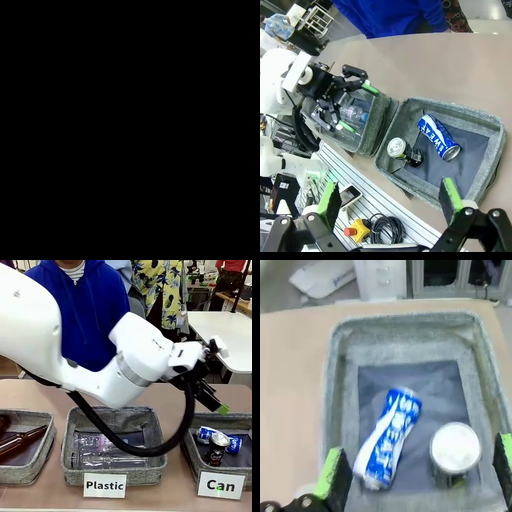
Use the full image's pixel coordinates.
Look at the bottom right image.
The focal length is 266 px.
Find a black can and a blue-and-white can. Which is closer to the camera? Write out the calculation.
Black can: pixel (454, 449), depth ≈ 25.1 cm
Blue-and-white can: pixel (389, 438), depth ≈ 31.7 cm
Comparison: 25.1 < 31.7
Answer: black can
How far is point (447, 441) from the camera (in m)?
0.256
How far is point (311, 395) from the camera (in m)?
0.408
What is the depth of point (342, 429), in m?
0.364
